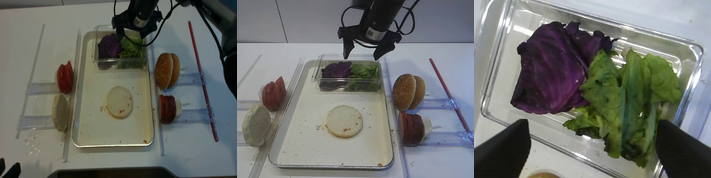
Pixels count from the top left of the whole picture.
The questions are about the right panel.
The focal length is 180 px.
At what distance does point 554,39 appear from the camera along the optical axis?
0.192m

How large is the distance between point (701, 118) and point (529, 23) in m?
0.237

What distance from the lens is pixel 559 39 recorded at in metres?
0.190

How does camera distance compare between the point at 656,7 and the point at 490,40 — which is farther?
the point at 490,40

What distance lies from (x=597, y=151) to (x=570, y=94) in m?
0.086

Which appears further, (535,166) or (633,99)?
(535,166)

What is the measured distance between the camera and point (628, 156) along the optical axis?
0.628 feet

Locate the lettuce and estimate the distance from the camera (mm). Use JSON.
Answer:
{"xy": [629, 100], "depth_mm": 178}

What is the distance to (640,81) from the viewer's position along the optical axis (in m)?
0.184

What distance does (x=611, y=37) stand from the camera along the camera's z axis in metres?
0.213

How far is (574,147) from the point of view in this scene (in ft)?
0.752

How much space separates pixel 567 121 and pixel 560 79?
63 millimetres

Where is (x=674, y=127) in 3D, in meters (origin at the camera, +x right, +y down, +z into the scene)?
(0.046, 0.025, 0.103)

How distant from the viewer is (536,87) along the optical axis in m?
0.201

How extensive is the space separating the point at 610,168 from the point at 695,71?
0.148m

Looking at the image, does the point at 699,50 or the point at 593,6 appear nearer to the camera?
the point at 699,50

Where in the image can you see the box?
[596,28]

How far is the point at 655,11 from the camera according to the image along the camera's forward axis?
0.206 m

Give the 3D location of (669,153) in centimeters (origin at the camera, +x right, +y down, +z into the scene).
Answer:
(4.2, 3.9, 10.2)
